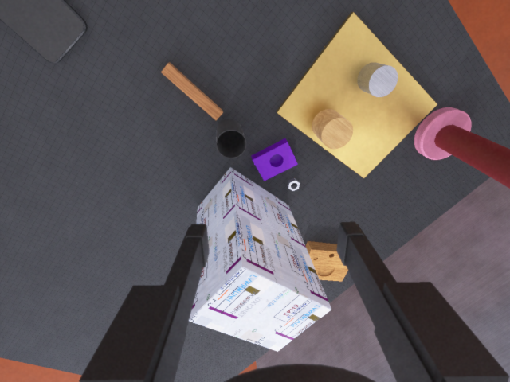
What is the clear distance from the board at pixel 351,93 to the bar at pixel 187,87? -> 8.3 centimeters
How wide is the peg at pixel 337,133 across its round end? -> 4.8 centimeters
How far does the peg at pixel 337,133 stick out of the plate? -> 4.7 centimeters
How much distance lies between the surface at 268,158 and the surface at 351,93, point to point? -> 16.1 centimeters
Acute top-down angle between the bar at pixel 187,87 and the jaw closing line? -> 46°
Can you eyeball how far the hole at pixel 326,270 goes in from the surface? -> 0.4 centimeters
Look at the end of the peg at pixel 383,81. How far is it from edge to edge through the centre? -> 4.2 centimeters
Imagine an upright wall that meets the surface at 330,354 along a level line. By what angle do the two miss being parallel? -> 0°
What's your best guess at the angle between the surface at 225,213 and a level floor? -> 90°
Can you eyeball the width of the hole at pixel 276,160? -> 2.3 centimeters
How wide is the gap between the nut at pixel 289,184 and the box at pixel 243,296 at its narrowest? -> 3.0 centimeters
